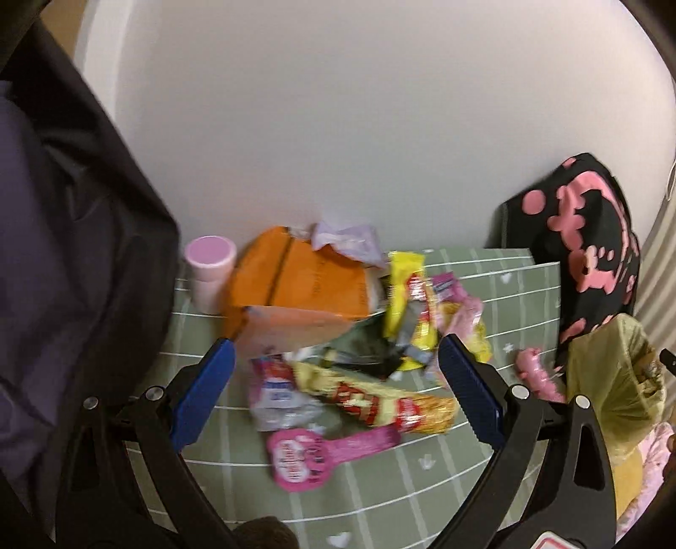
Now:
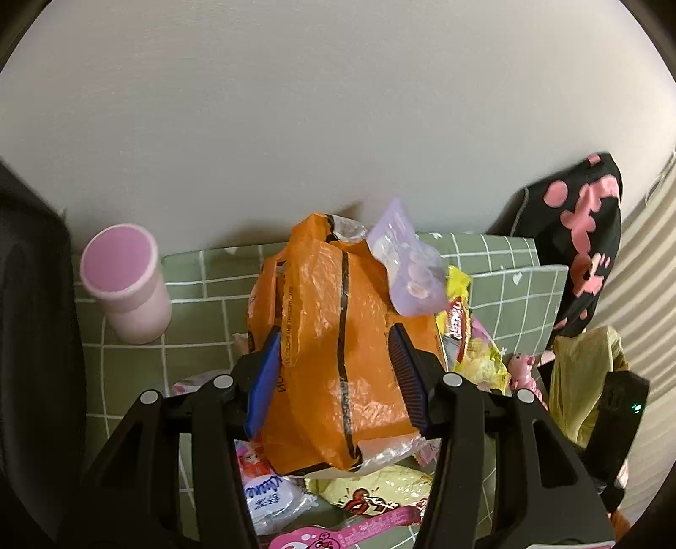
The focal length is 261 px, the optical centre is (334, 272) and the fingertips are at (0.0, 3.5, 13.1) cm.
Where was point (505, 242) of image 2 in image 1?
[496, 252]
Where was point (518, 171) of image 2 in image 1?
[490, 191]
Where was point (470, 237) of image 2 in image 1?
[459, 251]
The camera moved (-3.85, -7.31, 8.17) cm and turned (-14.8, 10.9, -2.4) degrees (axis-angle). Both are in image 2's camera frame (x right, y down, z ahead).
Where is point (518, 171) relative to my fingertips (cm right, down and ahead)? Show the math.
Match in image 1: (490, 191)
Lens distortion: too large to triangulate
Estimated depth ~ 21.5 cm
Right of the camera ~ 20.0 cm
Down from the camera ~ -11.0 cm
Offset = (right, down, depth) - fingertips = (20.0, -11.0, 21.5) - (0.0, 3.5, 13.1) = (20.0, -14.5, 8.4) cm
Between the fingers? no
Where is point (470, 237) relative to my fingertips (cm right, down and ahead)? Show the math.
Match in image 1: (459, 251)
Lens distortion: significant, but it mostly cancels in the depth
Without the rotation = (459, 251) rotated by (14.8, -10.9, 2.4) degrees = (409, 188)
Disparity in x = 409 - 470 = -61 px
Pixels from centre = 409 - 334 = 75 px
Depth = (focal length * move right - pixels from centre * move ahead) / disparity = (261 * (-3.85) - 75 * 8.17) / (-61) = (-1004.85 - 612.75) / (-61) = -1617.6 / (-61) = 26.5 cm
Right of the camera ~ 15.4 cm
Down from the camera ~ -3.9 cm
Offset = (right, down, depth) - fingertips = (15.4, -3.9, 26.5) - (0.0, 3.5, 13.1) = (15.4, -7.4, 13.4) cm
Between the fingers? no
